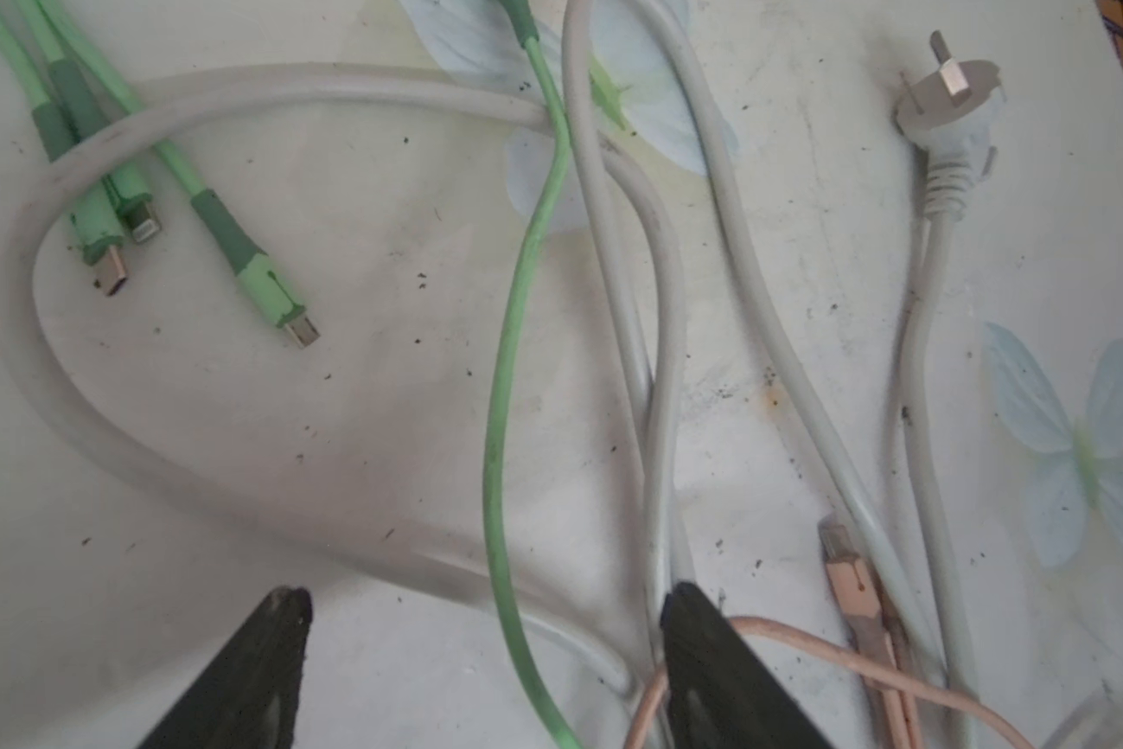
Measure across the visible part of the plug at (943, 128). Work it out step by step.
Actual span ≈ 3.7 cm
Edge pixels: (896, 105), (991, 152)
Span in the image = √((991 - 896)² + (152 - 105)²) = 106 px
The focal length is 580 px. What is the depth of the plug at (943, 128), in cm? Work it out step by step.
Distance from the camera = focal length · actual span / span in the image = 580 · 3.7 / 106 = 20.2 cm
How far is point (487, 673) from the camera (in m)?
0.133
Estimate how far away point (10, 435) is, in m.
0.111
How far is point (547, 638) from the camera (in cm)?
13.9
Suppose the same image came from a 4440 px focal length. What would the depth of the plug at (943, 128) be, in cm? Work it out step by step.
Distance from the camera = focal length · actual span / span in the image = 4440 · 3.7 / 106 = 155.0 cm
